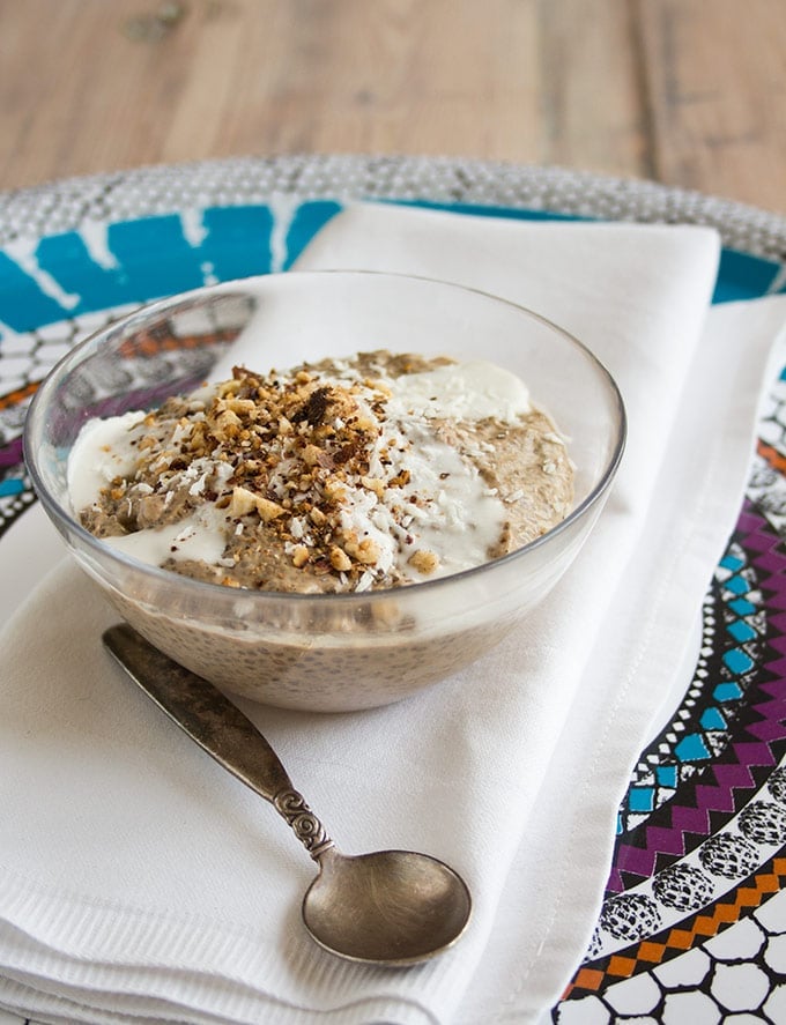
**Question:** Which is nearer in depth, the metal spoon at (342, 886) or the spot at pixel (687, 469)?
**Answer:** The metal spoon at (342, 886).

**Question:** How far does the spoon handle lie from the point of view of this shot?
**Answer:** 38.6 centimetres.

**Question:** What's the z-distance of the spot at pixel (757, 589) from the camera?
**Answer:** 44.8 centimetres.

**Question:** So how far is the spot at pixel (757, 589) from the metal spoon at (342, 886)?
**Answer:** 15.1 centimetres.

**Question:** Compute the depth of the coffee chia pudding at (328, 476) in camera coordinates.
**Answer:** 38.4 centimetres.

